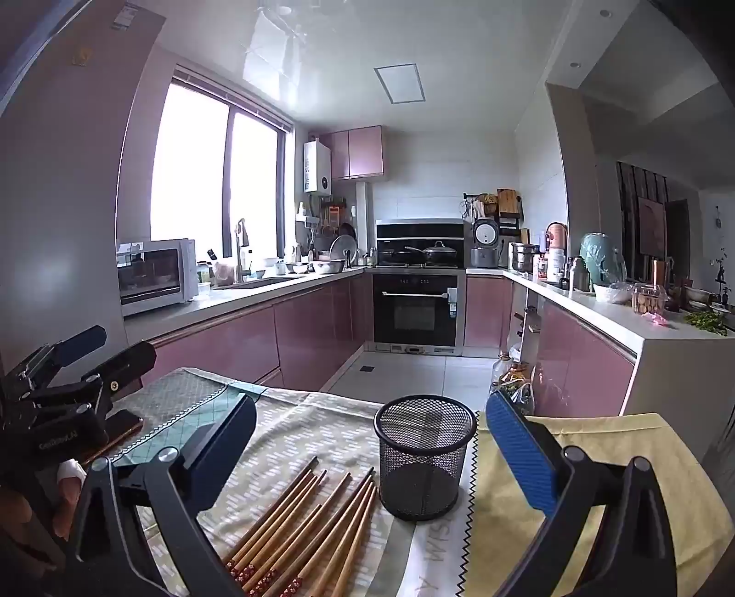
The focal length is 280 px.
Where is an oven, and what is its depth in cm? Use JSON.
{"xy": [417, 303], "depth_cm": 251.2}
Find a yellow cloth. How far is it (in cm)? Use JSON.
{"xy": [506, 523], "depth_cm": 19.4}
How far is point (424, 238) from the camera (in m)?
2.704
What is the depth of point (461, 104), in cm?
189.1
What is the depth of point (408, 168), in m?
2.754
